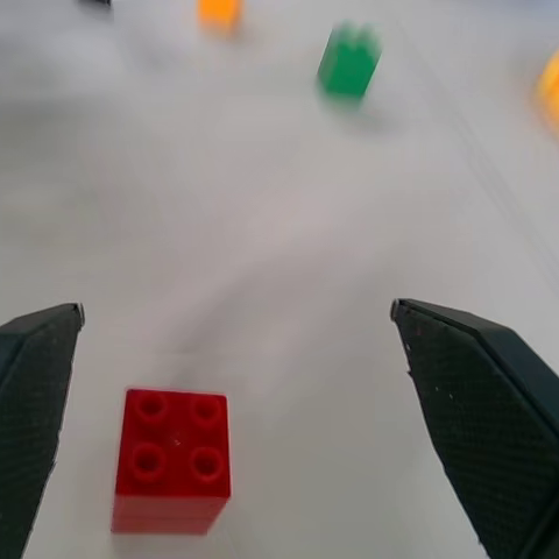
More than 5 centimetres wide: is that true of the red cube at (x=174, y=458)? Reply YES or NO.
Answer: NO
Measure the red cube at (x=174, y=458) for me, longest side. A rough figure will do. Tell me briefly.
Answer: It measures roughly 5 centimetres.
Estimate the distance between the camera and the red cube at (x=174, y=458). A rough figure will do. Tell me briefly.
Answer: That's 13 centimetres.
